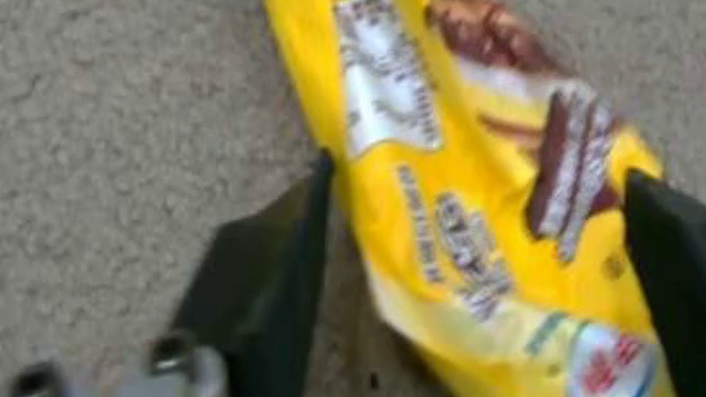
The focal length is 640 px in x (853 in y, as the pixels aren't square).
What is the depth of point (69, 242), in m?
0.14
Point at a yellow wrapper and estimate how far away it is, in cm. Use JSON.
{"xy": [482, 163], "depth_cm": 14.1}
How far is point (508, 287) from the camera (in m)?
0.13
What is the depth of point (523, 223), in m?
0.14
